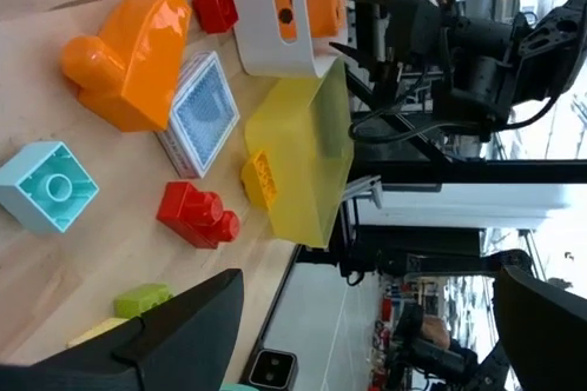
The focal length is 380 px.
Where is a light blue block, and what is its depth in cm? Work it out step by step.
Pixel: (41, 186)
Opposite edges: (14, 216), (73, 157)
Apparent size = √((73 − 14)² + (216 − 157)²) = 83 px
Real size ≈ 3.7 cm
Depth = focal length × real size ÷ apparent size = 380 × 3.7 ÷ 83 = 16.9 cm
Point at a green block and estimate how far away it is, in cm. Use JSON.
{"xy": [146, 296], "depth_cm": 24.7}
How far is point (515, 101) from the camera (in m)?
0.404
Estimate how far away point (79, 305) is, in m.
0.218
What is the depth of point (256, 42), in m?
0.378
